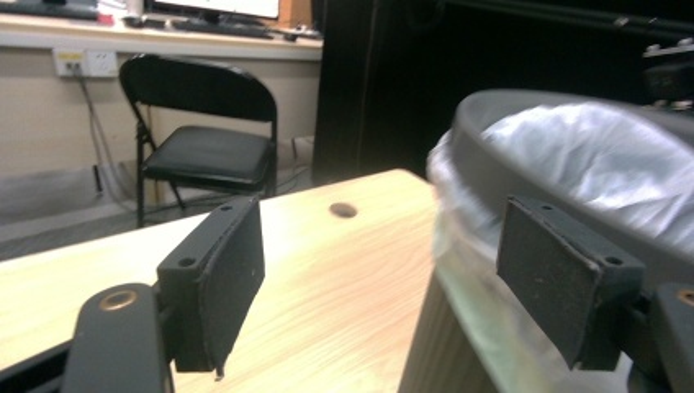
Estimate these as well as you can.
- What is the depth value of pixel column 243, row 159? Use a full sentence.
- The z-distance from the camera to pixel column 243, row 159 is 1249 mm.
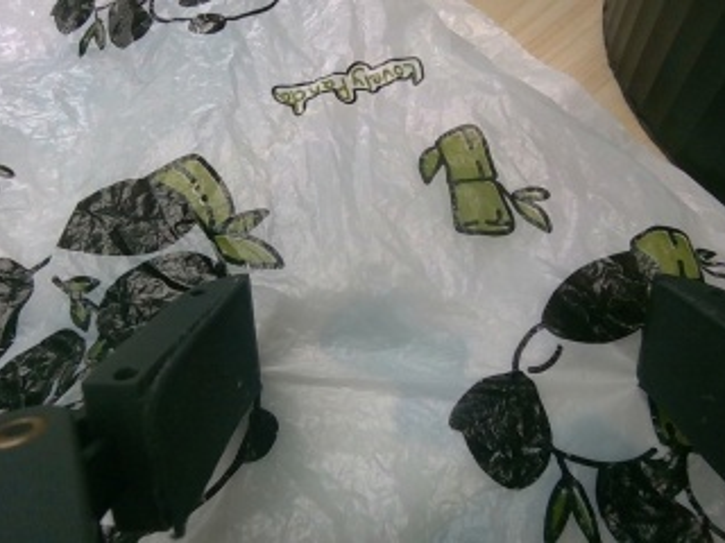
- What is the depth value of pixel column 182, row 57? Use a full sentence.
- The z-distance from the camera to pixel column 182, row 57 is 179 mm.
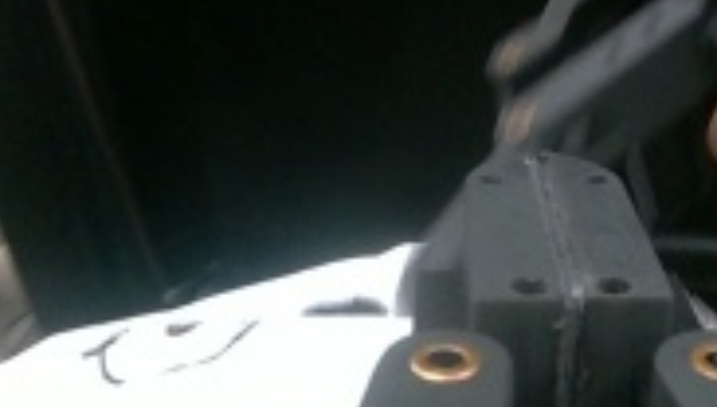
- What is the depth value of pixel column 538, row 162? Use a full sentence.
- The z-distance from the camera to pixel column 538, row 162 is 141 mm.
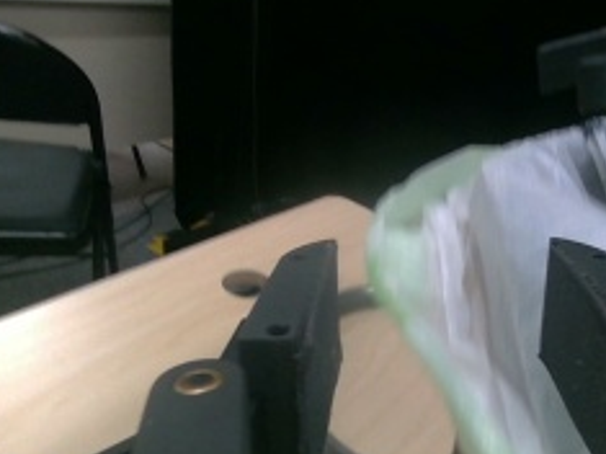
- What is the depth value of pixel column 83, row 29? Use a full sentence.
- The z-distance from the camera to pixel column 83, row 29 is 1585 mm.
